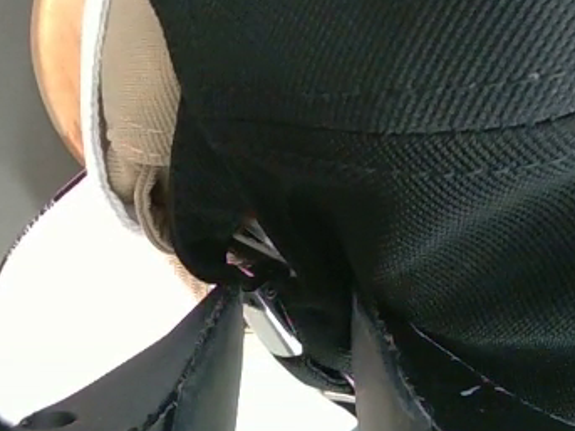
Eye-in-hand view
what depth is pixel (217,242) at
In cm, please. Maybe 16.2 cm.
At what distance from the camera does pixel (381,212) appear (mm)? Around 122 mm.
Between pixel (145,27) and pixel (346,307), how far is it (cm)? That's roughly 8.0 cm.
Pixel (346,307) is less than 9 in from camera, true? Yes
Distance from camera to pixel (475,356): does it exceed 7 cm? Yes
